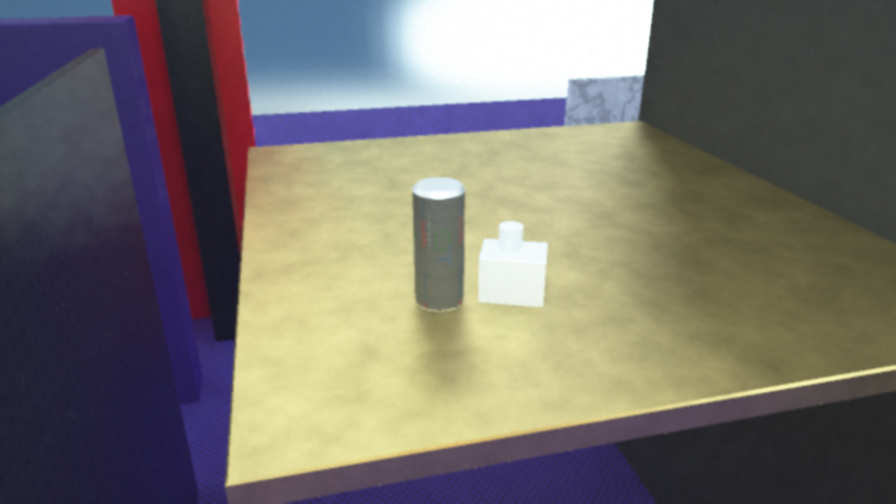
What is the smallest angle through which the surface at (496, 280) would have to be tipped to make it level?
Approximately 90°
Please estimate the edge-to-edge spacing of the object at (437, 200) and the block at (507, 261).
Approximately 15 millimetres
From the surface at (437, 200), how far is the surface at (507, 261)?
Approximately 107 millimetres
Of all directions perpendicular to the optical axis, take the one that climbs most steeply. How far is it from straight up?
Approximately 25°
